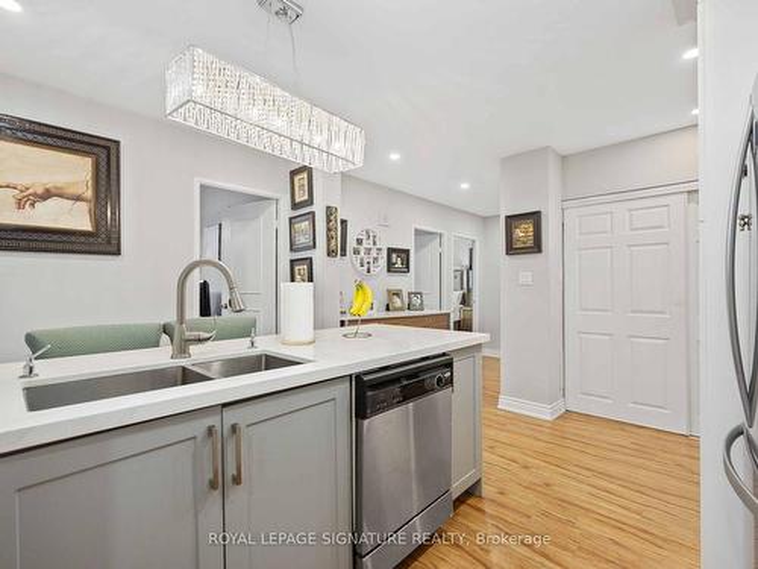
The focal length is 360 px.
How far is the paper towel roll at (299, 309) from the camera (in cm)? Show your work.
Endpoints: (296, 282), (297, 345)
Physical size ≈ 30.5 cm
Apparent size = √((297 − 296)² + (345 − 282)²) = 63 px
Depth = focal length × physical size / apparent size = 360 × 30.5 / 63 = 174.3 cm
